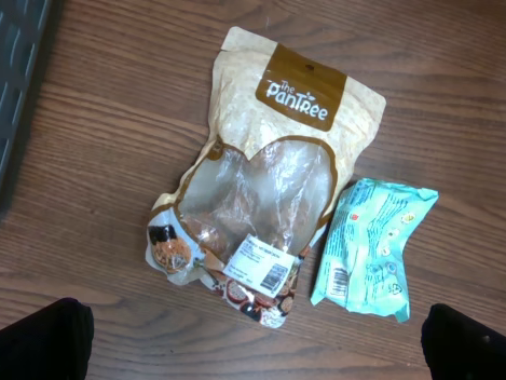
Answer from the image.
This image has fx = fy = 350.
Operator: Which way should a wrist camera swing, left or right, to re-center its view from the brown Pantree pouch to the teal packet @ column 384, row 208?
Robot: right
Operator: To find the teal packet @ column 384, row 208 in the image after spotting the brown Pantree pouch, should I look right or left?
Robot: right
